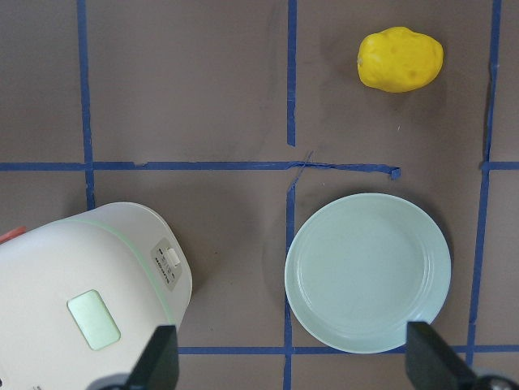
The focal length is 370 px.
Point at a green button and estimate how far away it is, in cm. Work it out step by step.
Pixel: (87, 308)
Opposite edges: (80, 295), (107, 345)
Apparent span = √((107 - 80)² + (345 - 295)²) = 57 px
Physical span ≈ 4.4 cm
Distance from the camera = focal length × physical span / apparent span = 370 × 4.4 / 57 = 28.6 cm
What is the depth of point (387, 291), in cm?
46.8
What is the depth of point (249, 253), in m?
0.469
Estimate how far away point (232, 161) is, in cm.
45.3
